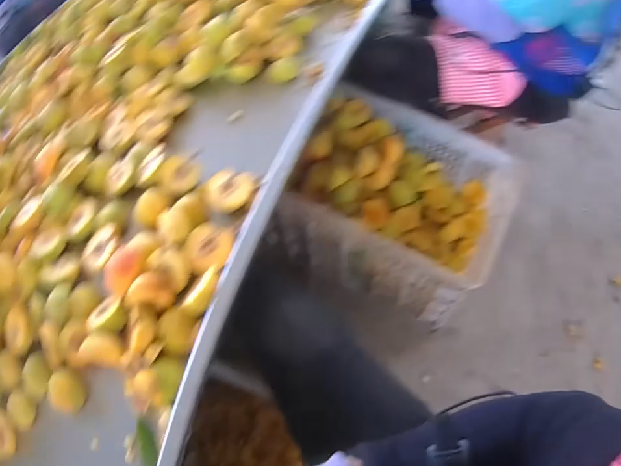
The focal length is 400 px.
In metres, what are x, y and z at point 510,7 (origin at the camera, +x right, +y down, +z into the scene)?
(0.361, -0.458, 0.616)

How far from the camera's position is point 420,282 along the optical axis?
767 mm

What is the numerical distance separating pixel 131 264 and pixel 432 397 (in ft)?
2.146

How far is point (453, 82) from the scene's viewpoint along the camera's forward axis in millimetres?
773

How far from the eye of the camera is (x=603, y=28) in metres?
0.595

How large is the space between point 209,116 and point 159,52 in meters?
0.218

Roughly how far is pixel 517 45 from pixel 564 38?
0.107 m

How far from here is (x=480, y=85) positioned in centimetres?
75.5

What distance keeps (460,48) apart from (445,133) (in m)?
0.228

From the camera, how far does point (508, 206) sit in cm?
73.5

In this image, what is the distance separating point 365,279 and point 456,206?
0.284m

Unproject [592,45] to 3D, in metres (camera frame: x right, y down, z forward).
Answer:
(0.593, -0.445, 0.648)

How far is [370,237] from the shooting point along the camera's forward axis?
741 millimetres

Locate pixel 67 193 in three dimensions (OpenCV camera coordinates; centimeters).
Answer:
(-40.4, -7.5, 56.7)

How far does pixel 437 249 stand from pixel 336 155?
299 millimetres

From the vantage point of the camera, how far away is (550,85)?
77.2 cm

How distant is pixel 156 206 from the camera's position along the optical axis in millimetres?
570

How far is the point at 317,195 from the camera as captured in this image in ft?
2.684
